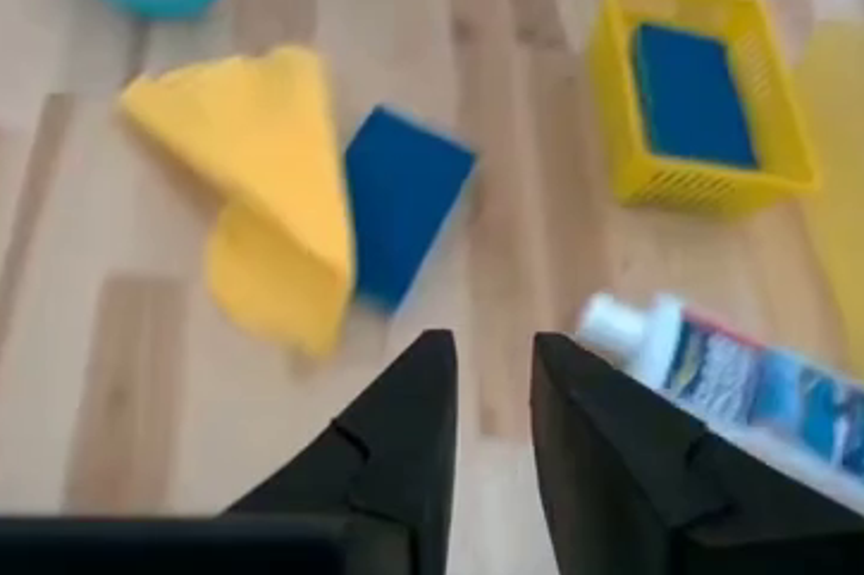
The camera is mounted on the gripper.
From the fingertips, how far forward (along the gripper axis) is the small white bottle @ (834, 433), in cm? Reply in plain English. Projected onto the approach axis, the distance from the fingertips to the small white bottle @ (834, 433) comes to 22.2 centimetres.
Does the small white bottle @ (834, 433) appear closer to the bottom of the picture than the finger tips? Yes.
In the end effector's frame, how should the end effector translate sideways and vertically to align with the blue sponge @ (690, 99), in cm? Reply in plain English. The sideways and vertical offset from the gripper's axis to the blue sponge @ (690, 99) is 15.0 centimetres to the right and 3.4 centimetres down.
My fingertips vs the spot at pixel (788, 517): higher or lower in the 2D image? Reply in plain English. In the 2D image, the fingertips appear higher than the spot at pixel (788, 517).
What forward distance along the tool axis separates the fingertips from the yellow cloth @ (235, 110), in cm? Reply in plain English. Projected onto the approach axis, the distance from the fingertips to the yellow cloth @ (235, 110) comes to 29.6 centimetres.
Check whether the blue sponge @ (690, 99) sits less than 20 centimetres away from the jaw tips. No.
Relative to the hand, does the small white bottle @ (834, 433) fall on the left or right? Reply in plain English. The small white bottle @ (834, 433) lies to the gripper's right.
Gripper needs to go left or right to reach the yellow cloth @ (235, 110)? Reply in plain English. Relative to my fingers, the yellow cloth @ (235, 110) is on my left.
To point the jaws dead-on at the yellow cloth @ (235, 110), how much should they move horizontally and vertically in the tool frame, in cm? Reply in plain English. The in-plane displacement from the gripper axis to the yellow cloth @ (235, 110) amounts to 10.6 centimetres to the left and 2.6 centimetres down.
